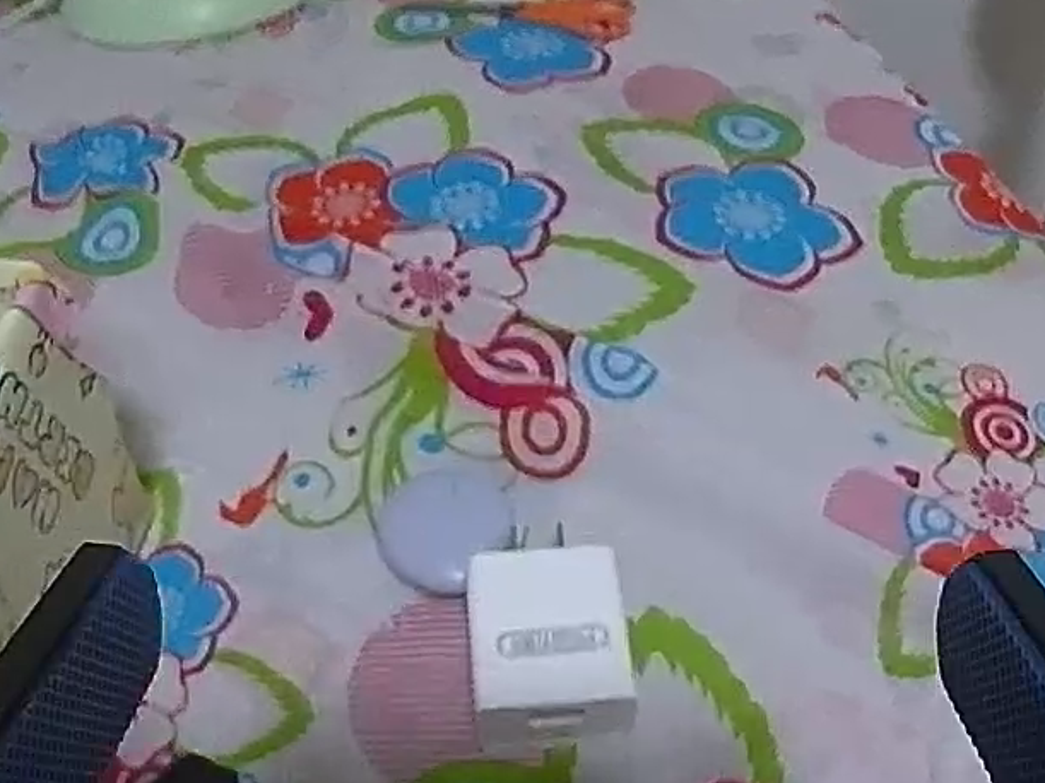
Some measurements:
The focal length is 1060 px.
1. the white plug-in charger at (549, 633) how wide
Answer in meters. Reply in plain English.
Measured across, the white plug-in charger at (549, 633) comes to 0.038 m.
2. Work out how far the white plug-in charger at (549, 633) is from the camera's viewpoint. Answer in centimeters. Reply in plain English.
Relative to the camera, the white plug-in charger at (549, 633) sits at a depth of 24.5 cm.
